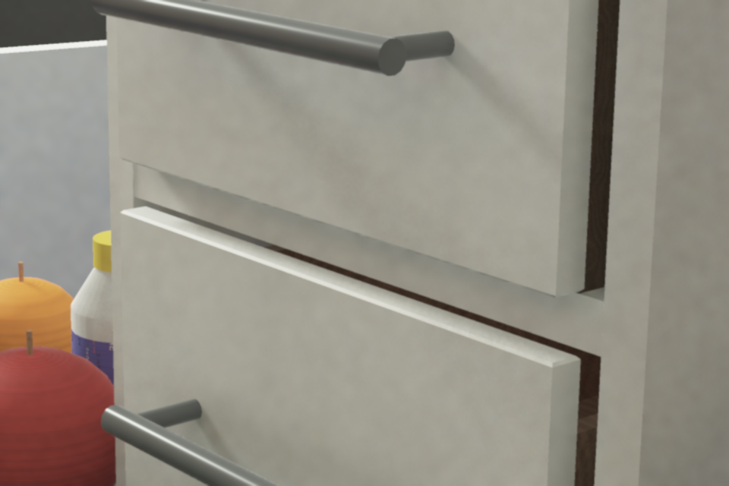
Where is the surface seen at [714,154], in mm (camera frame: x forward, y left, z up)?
(514, -100, 25)

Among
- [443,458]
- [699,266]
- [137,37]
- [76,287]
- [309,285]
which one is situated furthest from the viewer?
[76,287]

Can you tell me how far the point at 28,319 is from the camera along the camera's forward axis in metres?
0.91

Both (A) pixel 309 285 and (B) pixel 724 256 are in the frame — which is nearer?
(B) pixel 724 256

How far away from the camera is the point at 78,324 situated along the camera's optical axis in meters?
0.83

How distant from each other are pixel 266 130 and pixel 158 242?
86 millimetres

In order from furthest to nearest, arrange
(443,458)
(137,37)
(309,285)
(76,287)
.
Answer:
(76,287) → (137,37) → (309,285) → (443,458)

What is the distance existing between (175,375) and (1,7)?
2784 millimetres

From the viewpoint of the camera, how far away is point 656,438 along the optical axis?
0.52 meters

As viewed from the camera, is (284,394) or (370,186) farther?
(284,394)

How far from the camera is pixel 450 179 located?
0.55 m

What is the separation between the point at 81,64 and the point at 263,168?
65.5 centimetres

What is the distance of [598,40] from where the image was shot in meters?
0.51

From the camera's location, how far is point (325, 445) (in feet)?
2.02

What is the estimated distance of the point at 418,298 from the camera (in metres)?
0.80

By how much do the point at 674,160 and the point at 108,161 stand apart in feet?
2.68

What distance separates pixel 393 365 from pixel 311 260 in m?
0.17

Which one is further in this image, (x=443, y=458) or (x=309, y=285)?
(x=309, y=285)

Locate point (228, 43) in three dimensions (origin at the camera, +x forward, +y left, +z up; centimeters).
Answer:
(62.3, 4.7, 6.9)

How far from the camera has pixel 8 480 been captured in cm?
73.7

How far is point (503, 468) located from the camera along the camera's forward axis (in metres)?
0.55

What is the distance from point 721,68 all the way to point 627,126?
32 mm

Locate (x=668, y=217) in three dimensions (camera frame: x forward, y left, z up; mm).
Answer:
(506, -85, 7)
